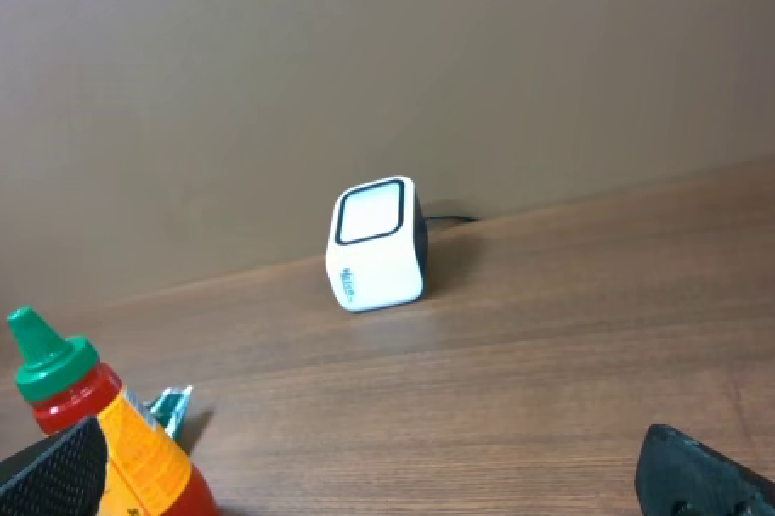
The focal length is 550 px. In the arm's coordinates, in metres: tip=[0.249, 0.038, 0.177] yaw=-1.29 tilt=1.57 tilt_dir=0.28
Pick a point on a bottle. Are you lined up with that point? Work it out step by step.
Bottle: at (157, 496)
Spot straight below the gripper: below the picture
Offset right in the picture ≈ -0.176 m
Offset up in the picture ≈ 0.151 m
Picture right, in the arm's axes = (cos(yaw), sin(yaw)) = (cos(-1.29), sin(-1.29)) = (0.277, -0.961)
Picture up, in the arm's axes = (-sin(yaw), cos(yaw)) = (0.961, 0.277)
Move = offset right × picture right + offset up × picture up = -0.176 × (0.277, -0.961) + 0.151 × (0.961, 0.277) = (0.096, 0.211) m
Goal = tip + move = (0.249, 0.038) + (0.096, 0.211) = (0.345, 0.249) m
Length of the move = √(0.096² + 0.211²) = 0.232 m
Lined up (within 0.02 m)? 0.232 ≥ 0.02, so no
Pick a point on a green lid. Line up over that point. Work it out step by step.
Green lid: at (62, 358)
Spot straight below the gripper: below the picture
Offset right in the picture ≈ -0.186 m
Offset up in the picture ≈ 0.162 m
Picture right, in the arm's axes = (cos(yaw), sin(yaw)) = (cos(-1.29), sin(-1.29)) = (0.277, -0.961)
Picture up, in the arm's axes = (-sin(yaw), cos(yaw)) = (0.961, 0.277)
Move = offset right × picture right + offset up × picture up = -0.186 × (0.277, -0.961) + 0.162 × (0.961, 0.277) = (0.104, 0.224) m
Goal = tip + move = (0.249, 0.038) + (0.104, 0.224) = (0.353, 0.262) m
Length of the move = √(0.104² + 0.224²) = 0.247 m
Lined up already (within 0.02 m)? 0.247 ≥ 0.02, so no
